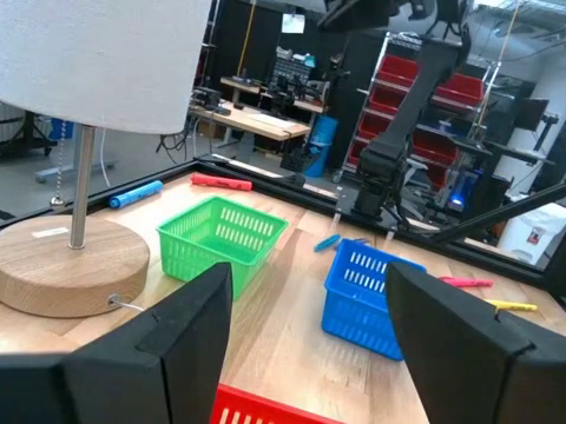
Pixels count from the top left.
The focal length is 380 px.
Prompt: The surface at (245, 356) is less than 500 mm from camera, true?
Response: yes

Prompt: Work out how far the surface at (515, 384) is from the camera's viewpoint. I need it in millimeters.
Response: 58 mm

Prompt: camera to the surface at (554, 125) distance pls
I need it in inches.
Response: 143 in

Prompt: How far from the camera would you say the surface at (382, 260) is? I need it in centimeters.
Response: 51 cm

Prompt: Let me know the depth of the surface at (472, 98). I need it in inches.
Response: 163 in

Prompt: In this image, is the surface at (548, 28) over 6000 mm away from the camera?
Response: no

